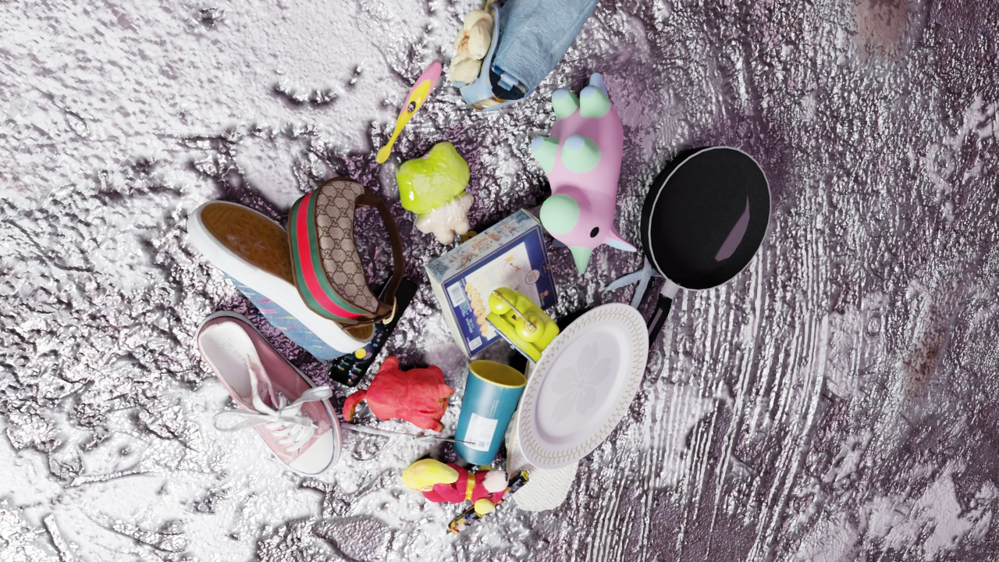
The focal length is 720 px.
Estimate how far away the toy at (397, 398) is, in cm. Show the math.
Edges: (347, 397), (446, 409)
Actual span across the line of sight ≈ 12.2 cm
Span in pixels = sqrt((446 - 347)^2 + (409 - 397)^2) = 100 px
Distance from the camera = focal length * actual span / span in pixels = 720 * 12.2 / 100 = 87.8 cm
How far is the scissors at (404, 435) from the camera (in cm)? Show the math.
Edges: (340, 425), (467, 443)
Actual span across the line of sight ≈ 15.9 cm
Span in pixels = sqrt((467 - 340)^2 + (443 - 425)^2) = 128 px
Distance from the camera = focal length * actual span / span in pixels = 720 * 15.9 / 128 = 89.4 cm
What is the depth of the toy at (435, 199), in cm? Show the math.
Edges: (418, 158), (464, 235)
Actual span across the line of sight ≈ 10.6 cm
Span in pixels = sqrt((464 - 418)^2 + (235 - 158)^2) = 90 px
Distance from the camera = focal length * actual span / span in pixels = 720 * 10.6 / 90 = 84.8 cm
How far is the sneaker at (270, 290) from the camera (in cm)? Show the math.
Edges: (204, 203), (354, 352)
Actual span across the line of sight ≈ 23.4 cm
Span in pixels = sqrt((354 - 204)^2 + (352 - 203)^2) = 211 px
Distance from the camera = focal length * actual span / span in pixels = 720 * 23.4 / 211 = 79.8 cm
